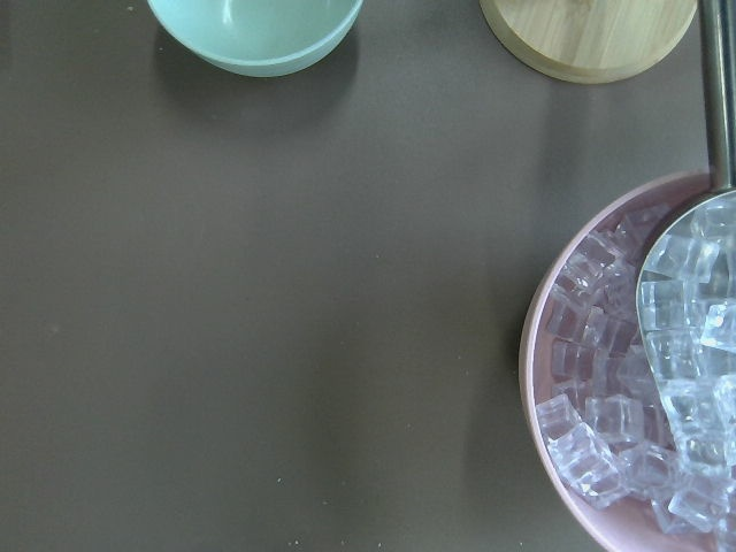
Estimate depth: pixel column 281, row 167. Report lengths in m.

roughly 0.351 metres

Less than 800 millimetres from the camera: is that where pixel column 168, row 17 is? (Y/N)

Y

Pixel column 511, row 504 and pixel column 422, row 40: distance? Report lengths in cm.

roughly 30.8 centimetres

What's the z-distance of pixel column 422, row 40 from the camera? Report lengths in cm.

roughly 35.9 centimetres

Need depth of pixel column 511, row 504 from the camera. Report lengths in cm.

roughly 33.3 centimetres

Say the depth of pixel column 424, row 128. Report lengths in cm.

roughly 35.3 centimetres

